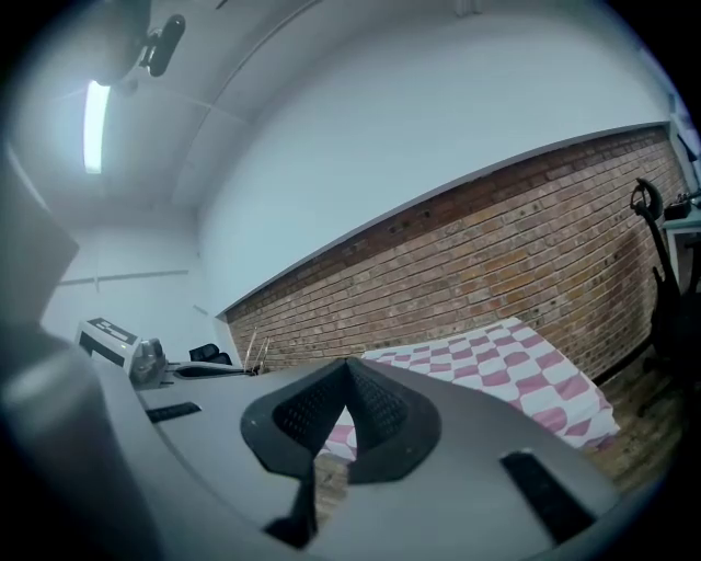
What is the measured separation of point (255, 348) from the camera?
1.573 m

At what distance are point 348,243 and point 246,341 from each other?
165.4cm

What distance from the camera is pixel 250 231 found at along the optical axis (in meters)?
1.198

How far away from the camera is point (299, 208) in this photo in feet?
3.082

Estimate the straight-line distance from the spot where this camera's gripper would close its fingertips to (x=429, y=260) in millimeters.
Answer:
784

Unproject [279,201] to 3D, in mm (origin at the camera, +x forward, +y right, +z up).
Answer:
(1014, -486, 527)

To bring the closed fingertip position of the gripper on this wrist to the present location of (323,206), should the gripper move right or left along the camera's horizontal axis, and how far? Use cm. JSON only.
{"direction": "left", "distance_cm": 14.6}

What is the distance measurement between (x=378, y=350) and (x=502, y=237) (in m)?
0.881

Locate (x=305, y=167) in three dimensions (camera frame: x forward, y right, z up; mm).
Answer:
(898, -289, 694)

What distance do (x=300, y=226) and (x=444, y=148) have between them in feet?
2.780

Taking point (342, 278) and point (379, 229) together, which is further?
point (342, 278)

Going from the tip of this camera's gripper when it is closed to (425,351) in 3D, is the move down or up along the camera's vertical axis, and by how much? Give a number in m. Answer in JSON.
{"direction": "down", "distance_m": 0.291}

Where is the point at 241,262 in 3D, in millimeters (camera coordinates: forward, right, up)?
(1289, -959, 142)

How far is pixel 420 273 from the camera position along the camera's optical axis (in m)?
0.796

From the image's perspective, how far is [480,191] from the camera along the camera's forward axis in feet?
2.039

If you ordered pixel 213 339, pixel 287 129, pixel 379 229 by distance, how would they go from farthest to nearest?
pixel 213 339 > pixel 287 129 > pixel 379 229

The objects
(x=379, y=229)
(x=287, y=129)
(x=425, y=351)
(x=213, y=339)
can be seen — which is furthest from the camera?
(x=213, y=339)

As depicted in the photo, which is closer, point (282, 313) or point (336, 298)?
point (336, 298)

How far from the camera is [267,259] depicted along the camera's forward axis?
111.0 cm

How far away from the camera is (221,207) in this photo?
1458 millimetres

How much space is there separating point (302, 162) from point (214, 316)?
6.819 feet

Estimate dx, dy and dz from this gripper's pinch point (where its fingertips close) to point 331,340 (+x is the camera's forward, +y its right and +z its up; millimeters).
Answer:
(975, -131, -365)

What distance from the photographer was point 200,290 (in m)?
1.769

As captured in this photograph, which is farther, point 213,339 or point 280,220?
point 213,339

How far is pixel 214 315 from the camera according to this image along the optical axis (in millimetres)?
1752

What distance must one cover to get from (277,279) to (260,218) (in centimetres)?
50.0

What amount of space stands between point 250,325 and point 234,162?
1750mm
